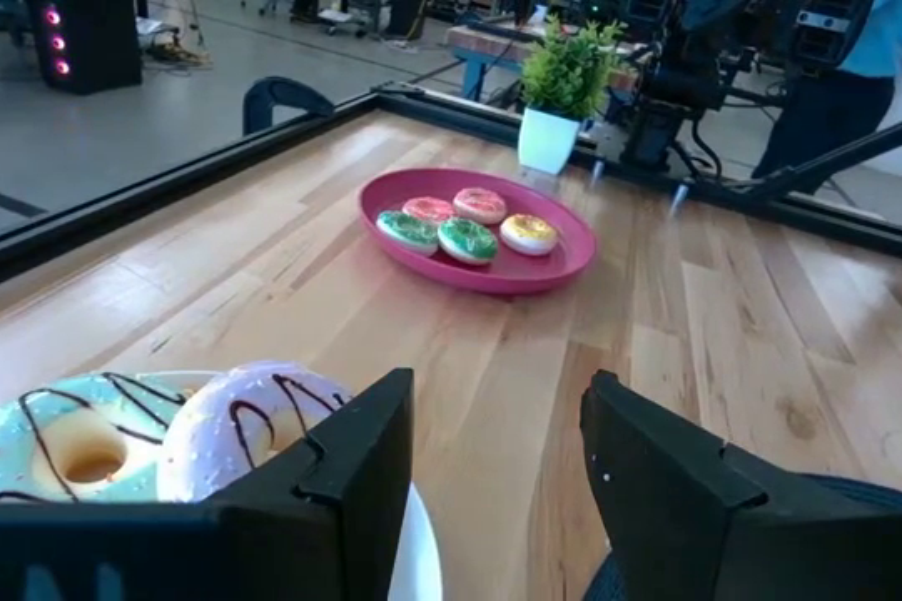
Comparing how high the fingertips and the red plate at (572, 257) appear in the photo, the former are lower.
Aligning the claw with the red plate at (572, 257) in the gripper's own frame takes 83 millimetres right and 61 millimetres down.
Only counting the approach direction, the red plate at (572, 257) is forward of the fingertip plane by 343 millimetres.
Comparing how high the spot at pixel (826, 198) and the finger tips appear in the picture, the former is higher.
